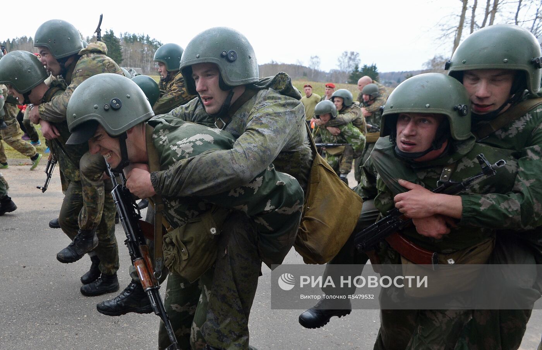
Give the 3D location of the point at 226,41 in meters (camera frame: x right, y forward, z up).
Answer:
(-0.25, 2.37, 0.75)

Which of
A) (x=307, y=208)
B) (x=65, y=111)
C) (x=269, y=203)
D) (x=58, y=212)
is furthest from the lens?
(x=58, y=212)

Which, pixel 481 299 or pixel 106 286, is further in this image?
pixel 106 286

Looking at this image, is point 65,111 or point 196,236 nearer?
point 196,236

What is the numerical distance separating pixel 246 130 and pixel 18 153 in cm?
1008

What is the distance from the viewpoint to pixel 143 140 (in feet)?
7.27

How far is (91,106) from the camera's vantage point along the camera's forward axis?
214cm

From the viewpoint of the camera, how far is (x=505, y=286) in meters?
2.06

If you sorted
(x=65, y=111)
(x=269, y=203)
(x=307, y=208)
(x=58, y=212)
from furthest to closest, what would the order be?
(x=58, y=212) → (x=65, y=111) → (x=307, y=208) → (x=269, y=203)

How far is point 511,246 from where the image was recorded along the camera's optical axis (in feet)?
7.05

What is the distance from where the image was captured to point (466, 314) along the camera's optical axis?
86.4 inches

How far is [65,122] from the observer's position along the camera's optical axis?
3705 mm

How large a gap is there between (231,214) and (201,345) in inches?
27.5

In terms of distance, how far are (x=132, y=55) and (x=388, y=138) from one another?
47418 millimetres

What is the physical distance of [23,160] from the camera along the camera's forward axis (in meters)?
9.26

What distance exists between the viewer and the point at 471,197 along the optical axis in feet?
6.52

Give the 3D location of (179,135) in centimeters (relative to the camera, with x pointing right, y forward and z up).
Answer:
(-45, 206, 19)

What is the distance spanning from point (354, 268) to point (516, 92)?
142 cm

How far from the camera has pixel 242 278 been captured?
7.02ft

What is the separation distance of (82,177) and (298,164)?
197cm

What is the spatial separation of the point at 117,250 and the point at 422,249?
2.91 meters

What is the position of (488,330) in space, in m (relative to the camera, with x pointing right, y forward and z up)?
(1.13, 2.20, -0.81)

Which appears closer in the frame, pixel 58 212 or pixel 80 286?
pixel 80 286
